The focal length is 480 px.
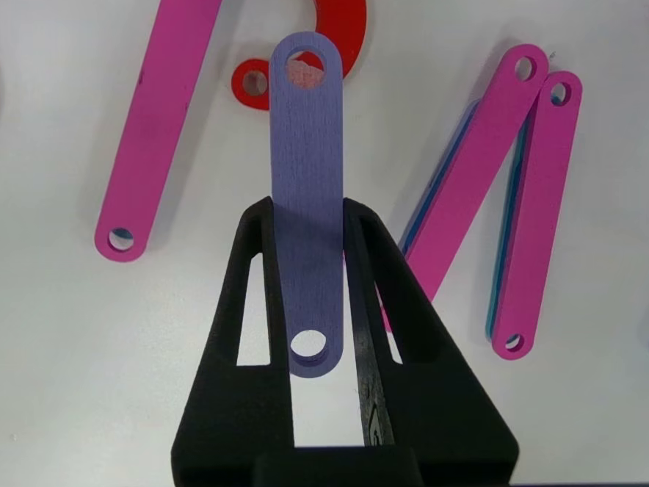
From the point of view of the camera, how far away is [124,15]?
0.535 feet

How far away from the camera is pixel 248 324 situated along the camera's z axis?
0.682 feet

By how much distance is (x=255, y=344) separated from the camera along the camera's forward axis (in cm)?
21.1

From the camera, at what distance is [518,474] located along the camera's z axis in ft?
0.889

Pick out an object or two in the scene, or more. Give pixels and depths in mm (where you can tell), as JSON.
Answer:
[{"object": "red half-ring", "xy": [344, 17]}, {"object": "long pink strip", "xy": [162, 112], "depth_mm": 165}, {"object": "purple strip", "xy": [305, 156], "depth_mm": 123}]

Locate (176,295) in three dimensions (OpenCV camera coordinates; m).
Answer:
(-0.063, 0.022, 0.196)

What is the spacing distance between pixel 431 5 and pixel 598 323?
0.178 metres

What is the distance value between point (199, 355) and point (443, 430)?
15.4cm

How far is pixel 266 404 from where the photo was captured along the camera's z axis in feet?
0.242

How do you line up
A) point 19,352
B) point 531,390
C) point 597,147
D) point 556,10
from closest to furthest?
point 19,352 → point 556,10 → point 597,147 → point 531,390

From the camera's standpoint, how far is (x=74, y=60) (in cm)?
16.3

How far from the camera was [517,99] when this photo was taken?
0.650 feet

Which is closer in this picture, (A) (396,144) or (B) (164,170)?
(B) (164,170)

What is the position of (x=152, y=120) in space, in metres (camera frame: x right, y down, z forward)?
(-0.063, -0.045, 0.165)

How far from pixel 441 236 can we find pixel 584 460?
0.561 ft

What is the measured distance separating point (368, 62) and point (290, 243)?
9.9 centimetres

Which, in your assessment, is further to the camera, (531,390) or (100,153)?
(531,390)

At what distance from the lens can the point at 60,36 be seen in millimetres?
159
